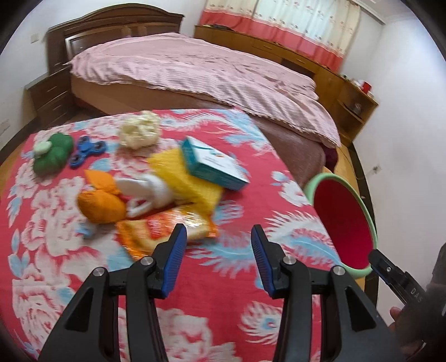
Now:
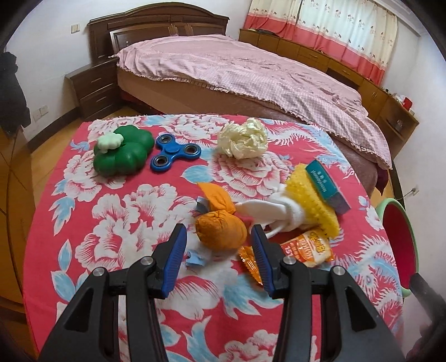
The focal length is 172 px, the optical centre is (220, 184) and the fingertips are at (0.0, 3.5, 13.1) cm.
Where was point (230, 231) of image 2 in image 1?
[100, 205]
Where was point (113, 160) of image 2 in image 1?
[43, 163]
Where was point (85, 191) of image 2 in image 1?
[28, 190]
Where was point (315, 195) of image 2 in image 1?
[179, 169]
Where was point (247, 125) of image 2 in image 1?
[137, 117]
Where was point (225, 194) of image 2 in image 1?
[108, 177]
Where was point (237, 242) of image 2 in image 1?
[111, 216]
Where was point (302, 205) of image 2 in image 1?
[164, 180]
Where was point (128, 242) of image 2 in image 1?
[51, 223]
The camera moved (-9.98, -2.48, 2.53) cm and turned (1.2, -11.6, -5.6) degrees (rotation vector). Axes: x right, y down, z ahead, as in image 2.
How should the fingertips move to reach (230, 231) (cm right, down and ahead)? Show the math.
Same point in image 1: (100, 205)
Lens distortion: too large to triangulate
Estimated depth ≈ 13.5 cm
Right of the camera = (x − centre x) × depth / focal length = (230 − 220) × 13.5 / 172 = 0.8 cm
Down from the camera = (y − centre y) × depth / focal length = (231 − 184) × 13.5 / 172 = 3.7 cm
Offset = (right, down, depth) − fingertips = (0.8, 3.7, 13.5) − (0.0, 3.5, 13.1) = (0.8, 0.2, 0.4) cm
Between the fingers? yes
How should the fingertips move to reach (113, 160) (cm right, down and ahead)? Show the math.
Same point in image 1: (43, 163)
Lens distortion: too large to triangulate
Estimated depth ≈ 18.2 cm
Right of the camera ≈ -13.3 cm
Down from the camera ≈ -2.9 cm
Offset = (right, down, depth) − fingertips = (-13.3, -2.9, 18.2) − (0.0, 3.5, 13.1) = (-13.3, -6.4, 5.1) cm
Between the fingers? no
